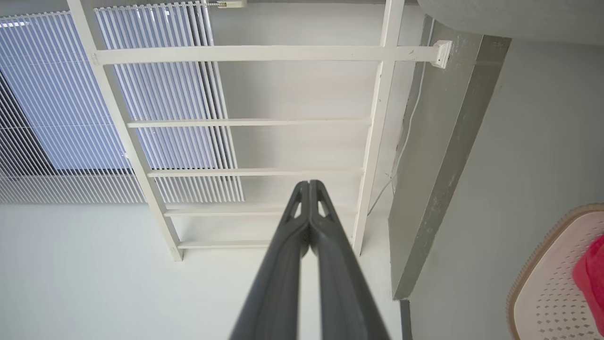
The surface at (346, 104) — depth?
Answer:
96.2 cm
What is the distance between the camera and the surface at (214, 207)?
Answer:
106.1 cm
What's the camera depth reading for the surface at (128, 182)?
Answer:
114.2 cm
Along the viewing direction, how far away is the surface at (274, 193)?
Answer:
115.8 cm
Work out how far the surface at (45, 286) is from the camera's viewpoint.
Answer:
103.8 cm
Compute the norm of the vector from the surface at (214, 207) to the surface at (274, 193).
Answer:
28.6 cm
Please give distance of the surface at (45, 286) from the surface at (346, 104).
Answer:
164.4 cm
